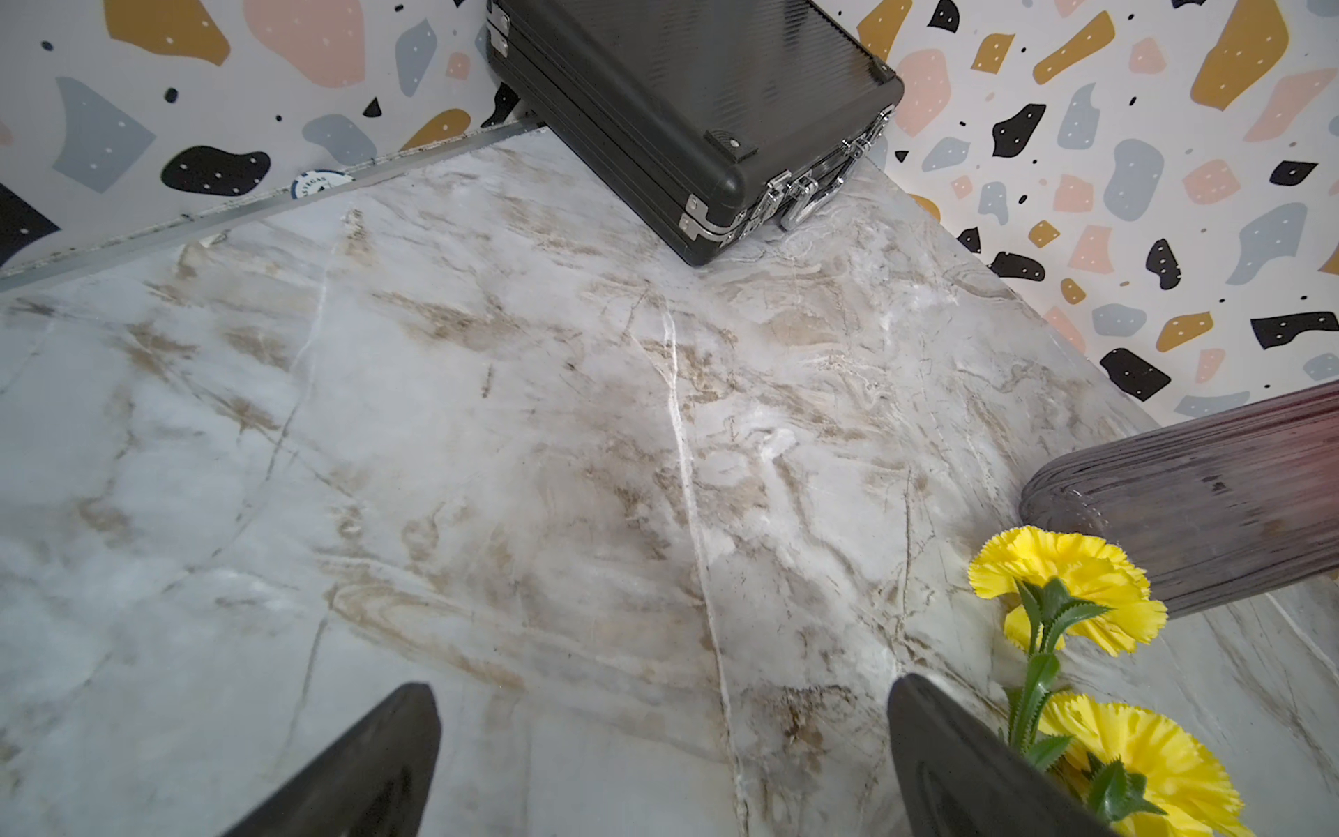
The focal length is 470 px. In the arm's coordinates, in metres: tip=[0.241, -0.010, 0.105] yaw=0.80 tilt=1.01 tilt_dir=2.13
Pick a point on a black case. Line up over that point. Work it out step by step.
Black case: at (722, 106)
Going straight down, the gripper lands at: (566, 705)
Error right in the image ≈ 0.052 m
Error up in the image ≈ 0.296 m
Image right, in the arm's axes = (cos(yaw), sin(yaw)) = (cos(0.80), sin(0.80)) = (0.697, 0.717)
Image up, in the arm's axes = (-sin(yaw), cos(yaw)) = (-0.717, 0.697)
Move = error right · image right + error up · image up = 0.052 · (0.697, 0.717) + 0.296 · (-0.717, 0.697) = (-0.176, 0.244) m
Goal = tip + move = (0.241, -0.010) + (-0.176, 0.244) = (0.065, 0.234) m
Distance to move = √((-0.176)² + 0.244²) = 0.301 m
Already lined up (within 0.02 m)? 0.301 ≥ 0.02, so no
